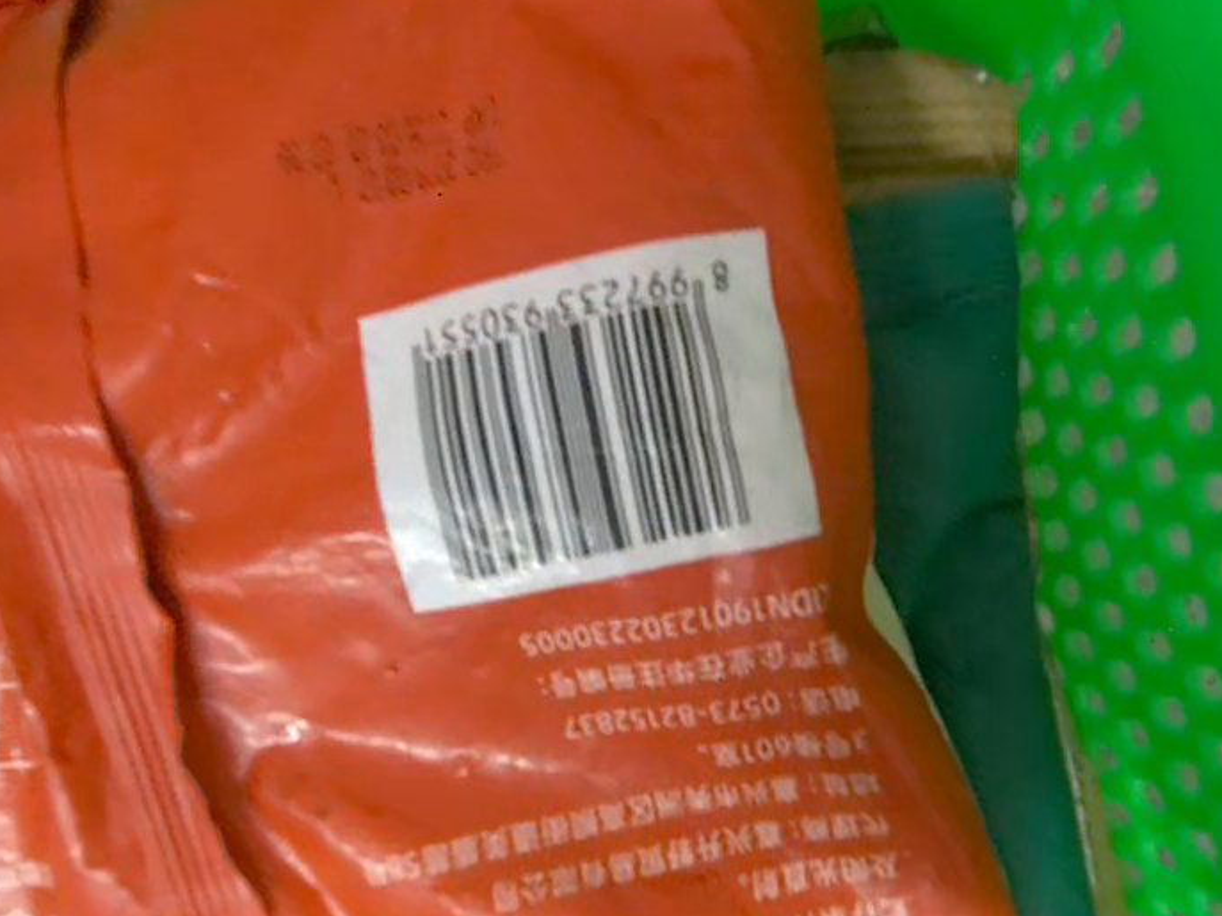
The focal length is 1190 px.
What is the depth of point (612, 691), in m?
0.132
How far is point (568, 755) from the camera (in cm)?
13.3
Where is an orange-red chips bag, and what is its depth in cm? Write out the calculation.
Position in the image: (479, 315)
Endpoints: (191, 739), (864, 612)
Apparent size = √((864 - 191)² + (739 - 612)²) = 685 px
Real size ≈ 7.8 cm
Depth = focal length × real size / apparent size = 1190 × 7.8 / 685 = 13.6 cm
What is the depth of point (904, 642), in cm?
14.6
